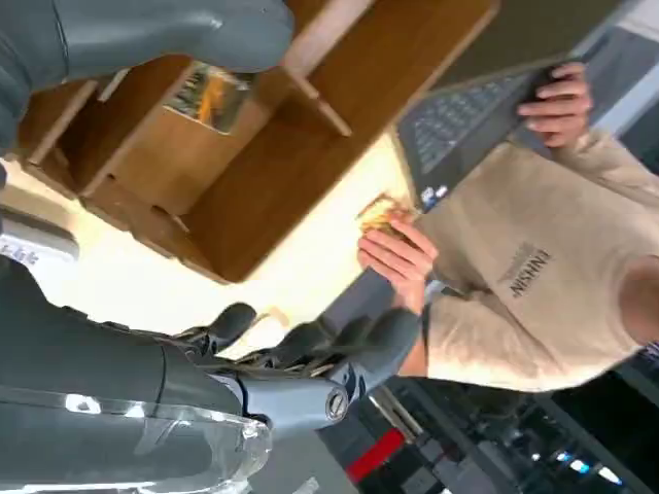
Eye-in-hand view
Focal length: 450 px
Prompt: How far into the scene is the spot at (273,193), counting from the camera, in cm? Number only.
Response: 22.7

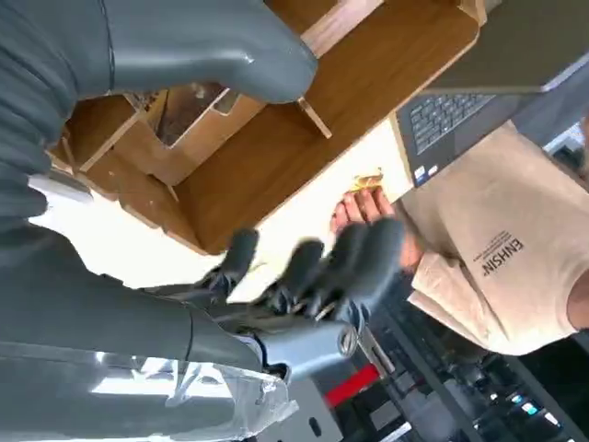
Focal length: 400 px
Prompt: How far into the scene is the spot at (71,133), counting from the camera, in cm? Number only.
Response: 19.4

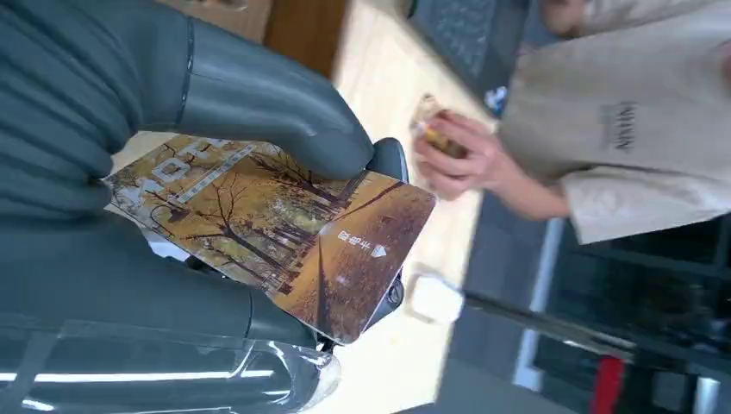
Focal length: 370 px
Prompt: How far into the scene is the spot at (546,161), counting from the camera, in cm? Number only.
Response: 70.3

